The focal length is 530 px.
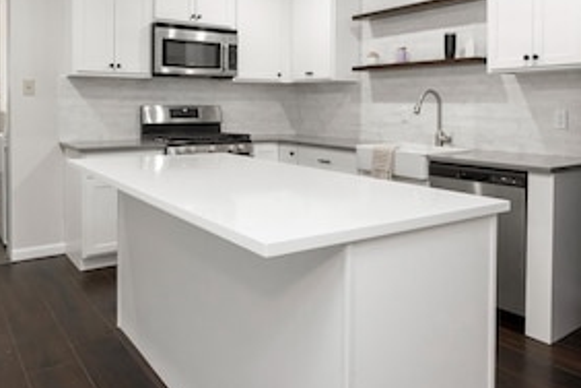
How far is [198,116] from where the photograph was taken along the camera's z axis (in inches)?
194

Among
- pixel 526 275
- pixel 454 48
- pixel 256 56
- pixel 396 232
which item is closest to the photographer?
pixel 396 232

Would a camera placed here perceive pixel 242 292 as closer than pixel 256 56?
Yes

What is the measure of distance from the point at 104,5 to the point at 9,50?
2.69 feet

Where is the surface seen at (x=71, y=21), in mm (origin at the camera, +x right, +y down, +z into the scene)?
(-1732, -1373, 3989)

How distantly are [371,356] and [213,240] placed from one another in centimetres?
77

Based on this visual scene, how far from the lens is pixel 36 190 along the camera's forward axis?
14.1 ft

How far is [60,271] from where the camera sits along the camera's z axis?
4.04 meters

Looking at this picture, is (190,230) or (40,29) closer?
(190,230)

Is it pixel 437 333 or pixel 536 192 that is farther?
pixel 536 192

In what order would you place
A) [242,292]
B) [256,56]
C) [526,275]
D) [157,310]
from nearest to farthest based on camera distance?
1. [242,292]
2. [157,310]
3. [526,275]
4. [256,56]

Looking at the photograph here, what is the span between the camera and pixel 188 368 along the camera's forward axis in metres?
2.29

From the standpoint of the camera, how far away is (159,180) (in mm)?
2089

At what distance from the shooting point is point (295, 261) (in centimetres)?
158

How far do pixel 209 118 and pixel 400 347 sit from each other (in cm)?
382

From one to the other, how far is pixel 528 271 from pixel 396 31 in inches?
90.7

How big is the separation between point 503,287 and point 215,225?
2329 millimetres

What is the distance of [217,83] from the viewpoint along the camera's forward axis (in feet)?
16.7

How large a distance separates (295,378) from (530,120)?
263cm

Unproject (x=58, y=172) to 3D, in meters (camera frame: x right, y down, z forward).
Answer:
(-1.92, -0.21, 4.37)

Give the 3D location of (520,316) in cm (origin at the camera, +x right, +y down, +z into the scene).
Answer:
(130, 66, 317)

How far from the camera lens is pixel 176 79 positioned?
15.9 feet

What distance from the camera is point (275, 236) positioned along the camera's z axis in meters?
1.25
